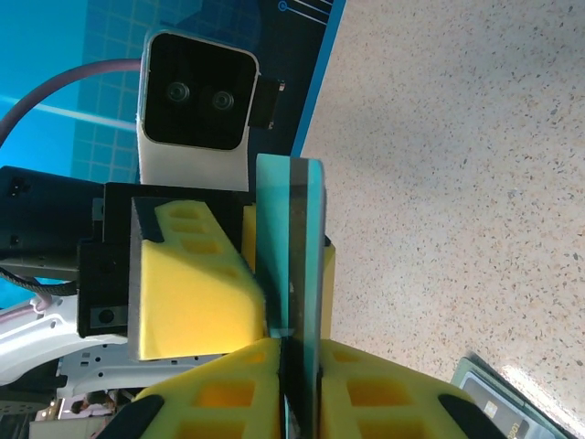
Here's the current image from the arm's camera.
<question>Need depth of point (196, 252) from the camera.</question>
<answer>0.10m</answer>
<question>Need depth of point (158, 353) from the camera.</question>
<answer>0.09m</answer>
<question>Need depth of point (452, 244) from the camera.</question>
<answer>0.36m</answer>
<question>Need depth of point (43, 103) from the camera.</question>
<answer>0.60m</answer>
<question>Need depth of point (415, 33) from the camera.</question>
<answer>0.46m</answer>
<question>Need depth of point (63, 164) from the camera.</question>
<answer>0.64m</answer>
